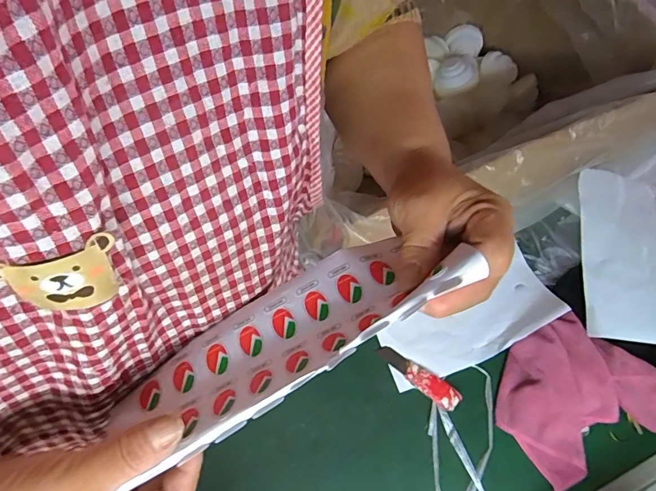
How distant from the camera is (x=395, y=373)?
20.76 inches

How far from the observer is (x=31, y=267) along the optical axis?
0.553 feet

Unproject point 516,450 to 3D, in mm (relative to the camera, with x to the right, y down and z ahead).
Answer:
(213, 232, 496)

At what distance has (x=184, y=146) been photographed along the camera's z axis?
0.197 m

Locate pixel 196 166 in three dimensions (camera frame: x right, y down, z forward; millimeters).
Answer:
(-61, -37, 205)

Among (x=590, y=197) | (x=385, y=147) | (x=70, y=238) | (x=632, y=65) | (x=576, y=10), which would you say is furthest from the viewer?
(x=576, y=10)

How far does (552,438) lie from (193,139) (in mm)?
502

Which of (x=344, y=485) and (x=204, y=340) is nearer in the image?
(x=204, y=340)

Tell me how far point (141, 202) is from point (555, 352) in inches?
19.03

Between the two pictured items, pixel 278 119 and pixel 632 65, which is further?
pixel 632 65

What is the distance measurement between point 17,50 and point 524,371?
1.775 feet

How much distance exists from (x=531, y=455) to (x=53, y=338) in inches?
19.54

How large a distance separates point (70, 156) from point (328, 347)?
14.9cm

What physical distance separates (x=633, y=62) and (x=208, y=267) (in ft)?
2.383

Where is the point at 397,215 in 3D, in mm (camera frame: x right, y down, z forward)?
(43, -19, 270)

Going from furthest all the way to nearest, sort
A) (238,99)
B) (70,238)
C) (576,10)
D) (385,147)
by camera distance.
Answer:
(576,10)
(385,147)
(238,99)
(70,238)

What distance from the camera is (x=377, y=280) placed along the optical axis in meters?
0.261

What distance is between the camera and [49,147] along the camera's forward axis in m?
0.150

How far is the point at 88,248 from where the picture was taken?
175mm

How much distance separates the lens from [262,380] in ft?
0.775

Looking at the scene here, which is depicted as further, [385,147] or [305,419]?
[305,419]

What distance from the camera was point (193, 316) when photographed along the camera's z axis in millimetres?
265

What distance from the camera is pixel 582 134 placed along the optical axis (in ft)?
1.829
